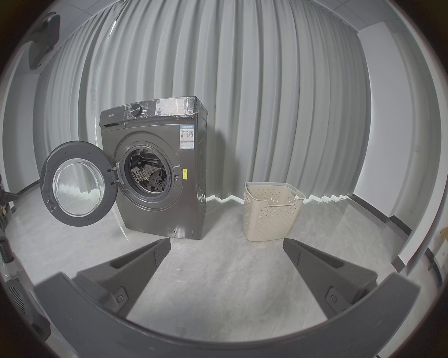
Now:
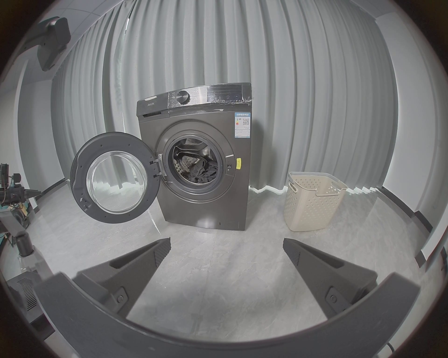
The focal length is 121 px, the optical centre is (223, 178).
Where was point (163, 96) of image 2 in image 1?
[121, 108]
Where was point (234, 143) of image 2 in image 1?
[179, 155]
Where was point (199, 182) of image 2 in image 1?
[155, 190]
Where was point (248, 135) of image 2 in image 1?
[192, 147]
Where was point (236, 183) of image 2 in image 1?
[184, 192]
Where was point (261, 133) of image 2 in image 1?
[223, 143]
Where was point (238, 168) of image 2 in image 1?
[185, 178]
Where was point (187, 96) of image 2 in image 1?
[139, 109]
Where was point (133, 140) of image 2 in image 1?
[93, 149]
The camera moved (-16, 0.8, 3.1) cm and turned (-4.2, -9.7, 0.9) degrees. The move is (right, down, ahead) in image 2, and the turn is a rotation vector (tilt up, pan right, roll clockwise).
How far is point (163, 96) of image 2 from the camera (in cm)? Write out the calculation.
Match in image 1: (121, 108)
Lens distortion: too large to triangulate
Estimated depth ≈ 47.0 cm
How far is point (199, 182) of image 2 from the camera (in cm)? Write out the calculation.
Match in image 1: (155, 190)
Lens distortion: too large to triangulate
Estimated depth ≈ 75.2 cm
